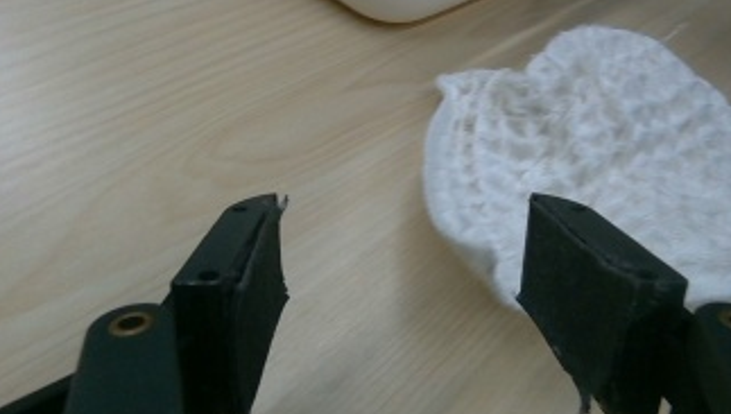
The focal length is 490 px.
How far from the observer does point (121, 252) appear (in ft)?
0.529

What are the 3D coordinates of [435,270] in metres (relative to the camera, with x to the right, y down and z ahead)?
(0.024, 0.022, 0.171)

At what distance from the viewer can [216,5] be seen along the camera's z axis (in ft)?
0.836

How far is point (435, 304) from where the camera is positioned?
0.162 metres

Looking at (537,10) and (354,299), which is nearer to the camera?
(354,299)

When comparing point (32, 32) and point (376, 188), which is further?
point (32, 32)

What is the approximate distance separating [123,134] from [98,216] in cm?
4.0

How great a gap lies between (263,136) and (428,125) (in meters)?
0.068

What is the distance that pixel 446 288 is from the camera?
0.547 ft

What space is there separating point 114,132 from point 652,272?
191 millimetres

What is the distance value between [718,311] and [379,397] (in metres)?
0.095

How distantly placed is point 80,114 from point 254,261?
0.525ft

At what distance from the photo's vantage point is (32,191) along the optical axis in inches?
6.77

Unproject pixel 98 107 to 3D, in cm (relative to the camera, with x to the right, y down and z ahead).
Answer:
(-11.0, -4.1, 20.1)

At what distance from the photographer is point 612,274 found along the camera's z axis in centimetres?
7.4

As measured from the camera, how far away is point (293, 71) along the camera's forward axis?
229mm

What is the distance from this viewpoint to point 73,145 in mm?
187

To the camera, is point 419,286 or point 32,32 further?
point 32,32

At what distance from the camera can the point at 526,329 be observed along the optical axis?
6.35 inches

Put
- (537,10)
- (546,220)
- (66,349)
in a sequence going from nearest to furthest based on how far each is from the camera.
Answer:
1. (546,220)
2. (66,349)
3. (537,10)

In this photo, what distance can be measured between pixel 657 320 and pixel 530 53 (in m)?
0.219

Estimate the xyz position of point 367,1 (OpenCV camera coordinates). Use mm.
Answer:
(1, -104, 246)

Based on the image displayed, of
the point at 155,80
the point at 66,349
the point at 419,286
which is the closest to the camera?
the point at 66,349
